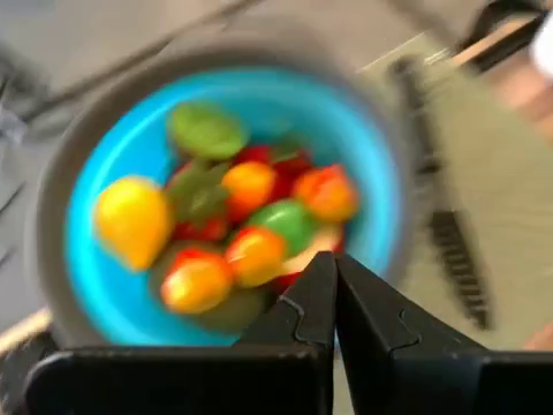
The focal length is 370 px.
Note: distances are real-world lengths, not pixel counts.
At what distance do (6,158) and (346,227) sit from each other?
5.863 feet

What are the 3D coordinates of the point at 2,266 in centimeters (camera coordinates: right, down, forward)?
(-98.4, 21.4, 138.3)

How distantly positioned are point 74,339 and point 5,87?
160.5 cm

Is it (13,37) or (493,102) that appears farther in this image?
(13,37)

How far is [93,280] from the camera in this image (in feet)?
0.66

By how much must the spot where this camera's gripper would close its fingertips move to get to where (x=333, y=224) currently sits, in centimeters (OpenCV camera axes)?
(1.9, -1.0, 11.8)

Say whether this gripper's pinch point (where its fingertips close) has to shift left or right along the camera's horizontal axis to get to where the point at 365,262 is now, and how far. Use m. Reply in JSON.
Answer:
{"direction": "right", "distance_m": 0.031}

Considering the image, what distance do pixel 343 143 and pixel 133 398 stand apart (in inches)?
8.35

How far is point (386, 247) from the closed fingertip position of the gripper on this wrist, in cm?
8.7

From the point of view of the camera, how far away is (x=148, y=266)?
21.0 cm

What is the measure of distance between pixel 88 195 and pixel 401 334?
0.21m

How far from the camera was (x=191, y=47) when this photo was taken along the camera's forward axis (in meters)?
0.23

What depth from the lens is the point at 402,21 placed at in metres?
1.72

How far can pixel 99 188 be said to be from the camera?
9.02 inches

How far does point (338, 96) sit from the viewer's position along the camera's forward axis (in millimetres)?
223

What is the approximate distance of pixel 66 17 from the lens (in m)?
1.93

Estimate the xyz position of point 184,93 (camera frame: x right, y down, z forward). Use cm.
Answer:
(-5.9, -7.3, 24.5)

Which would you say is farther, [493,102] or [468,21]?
[468,21]

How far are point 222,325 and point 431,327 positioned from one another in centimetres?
15.7

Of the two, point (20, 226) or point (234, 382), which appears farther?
point (20, 226)

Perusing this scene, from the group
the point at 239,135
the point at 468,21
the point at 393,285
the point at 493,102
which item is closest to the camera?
the point at 393,285

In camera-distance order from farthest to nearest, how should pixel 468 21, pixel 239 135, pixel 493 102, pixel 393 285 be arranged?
pixel 468 21
pixel 493 102
pixel 239 135
pixel 393 285

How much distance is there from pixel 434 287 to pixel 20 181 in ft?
5.62

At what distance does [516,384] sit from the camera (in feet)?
0.11

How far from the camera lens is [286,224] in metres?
0.22

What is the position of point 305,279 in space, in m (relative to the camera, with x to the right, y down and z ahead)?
(0.007, 0.016, 0.085)

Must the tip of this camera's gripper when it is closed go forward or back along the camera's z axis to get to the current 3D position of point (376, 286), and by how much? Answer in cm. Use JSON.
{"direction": "back", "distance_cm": 2.8}
